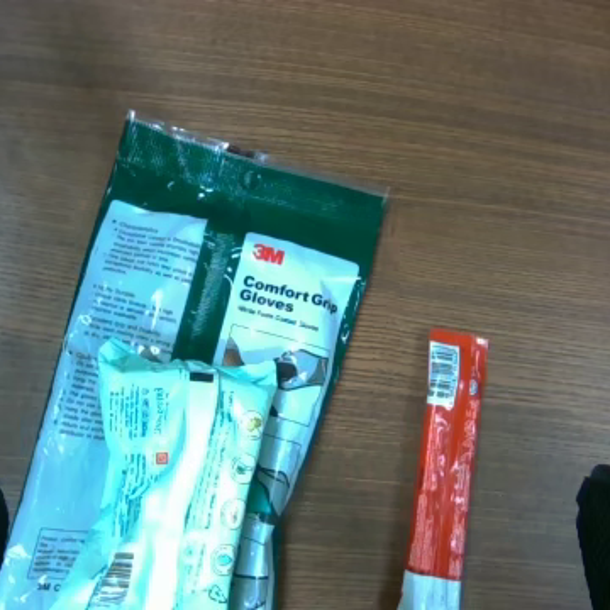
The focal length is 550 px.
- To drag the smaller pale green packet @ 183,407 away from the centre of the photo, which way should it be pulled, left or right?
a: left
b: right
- a
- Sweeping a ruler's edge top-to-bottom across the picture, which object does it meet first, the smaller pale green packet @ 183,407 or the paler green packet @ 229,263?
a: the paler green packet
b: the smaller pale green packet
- a
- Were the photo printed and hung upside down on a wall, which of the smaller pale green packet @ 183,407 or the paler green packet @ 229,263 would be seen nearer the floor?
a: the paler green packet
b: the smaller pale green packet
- a
